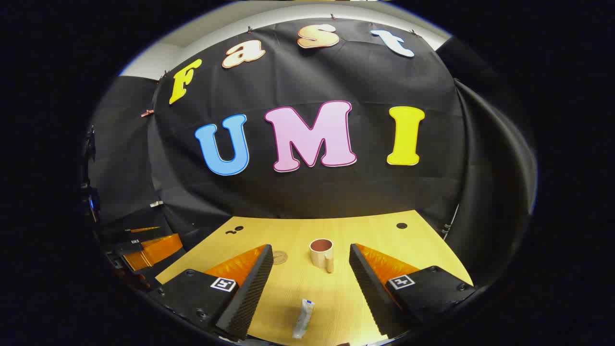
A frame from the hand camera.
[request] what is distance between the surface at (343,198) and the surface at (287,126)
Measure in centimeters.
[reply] 44
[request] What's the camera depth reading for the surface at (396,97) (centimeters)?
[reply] 50
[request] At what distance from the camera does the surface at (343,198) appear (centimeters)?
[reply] 70
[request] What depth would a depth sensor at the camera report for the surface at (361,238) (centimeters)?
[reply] 55
